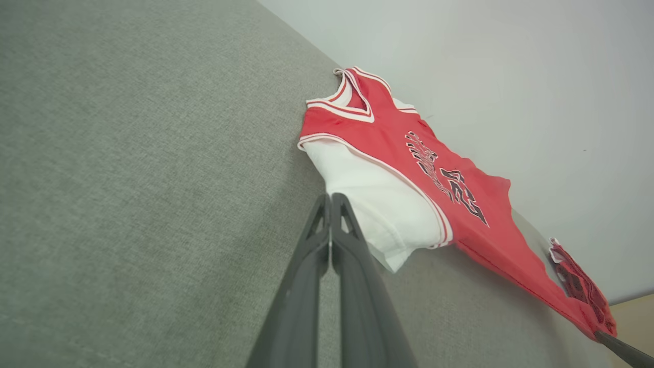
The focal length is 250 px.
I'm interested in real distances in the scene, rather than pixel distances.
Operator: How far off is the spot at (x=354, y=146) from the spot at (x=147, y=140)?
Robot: 0.153 m.
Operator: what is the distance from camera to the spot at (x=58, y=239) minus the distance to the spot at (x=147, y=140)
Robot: -0.041 m.
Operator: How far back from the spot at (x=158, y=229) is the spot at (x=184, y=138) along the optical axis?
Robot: 0.030 m.
